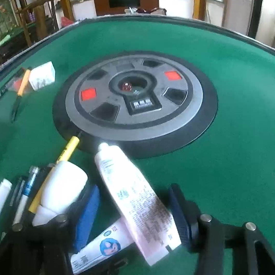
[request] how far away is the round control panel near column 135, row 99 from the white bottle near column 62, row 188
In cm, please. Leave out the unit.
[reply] 13.3
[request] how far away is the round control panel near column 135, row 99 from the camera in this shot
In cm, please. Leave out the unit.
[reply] 19.2
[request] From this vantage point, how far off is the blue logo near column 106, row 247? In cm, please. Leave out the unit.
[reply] 9.4
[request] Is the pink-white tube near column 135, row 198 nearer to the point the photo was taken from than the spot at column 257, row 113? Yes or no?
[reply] yes
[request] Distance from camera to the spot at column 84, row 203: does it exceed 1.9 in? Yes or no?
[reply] yes
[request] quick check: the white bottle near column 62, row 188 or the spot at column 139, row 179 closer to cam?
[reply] white bottle near column 62, row 188
